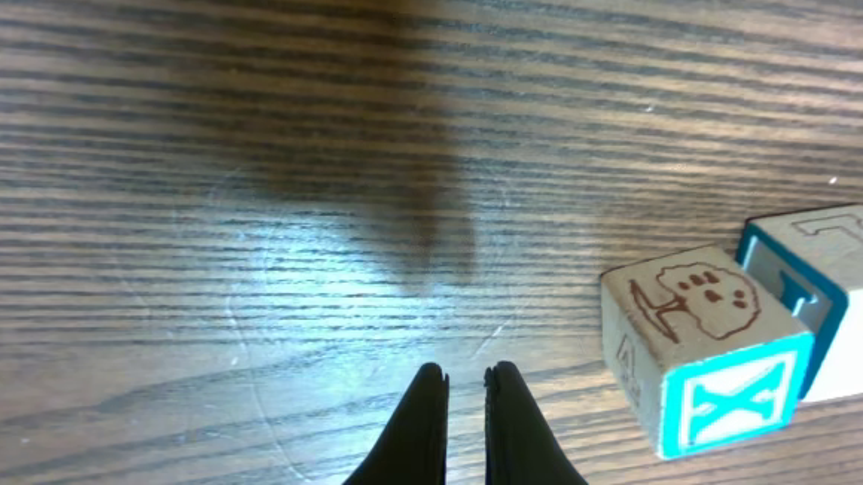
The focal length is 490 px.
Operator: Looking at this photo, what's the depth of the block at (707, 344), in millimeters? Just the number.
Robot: 90
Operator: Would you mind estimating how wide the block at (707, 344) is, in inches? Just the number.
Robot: 1.5
